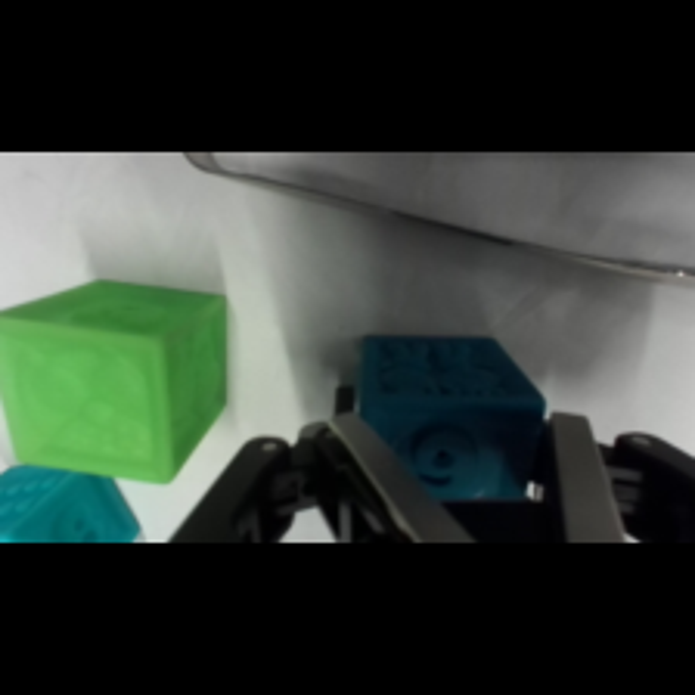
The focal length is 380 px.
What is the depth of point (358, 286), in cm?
14.8
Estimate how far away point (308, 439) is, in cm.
11.4
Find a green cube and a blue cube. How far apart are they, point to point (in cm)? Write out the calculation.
Green cube: pixel (113, 380), depth ≈ 11.7 cm
Blue cube: pixel (463, 417), depth ≈ 11.0 cm
Difference in the image plane ≈ 10.8 cm
Depth difference = 11.7 - 11.0 = 0.7 cm
Total distance = √(difference in the image plane² + depth difference²) = √(10.8² + 0.7²) = 10.8 cm
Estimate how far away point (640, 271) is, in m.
0.14
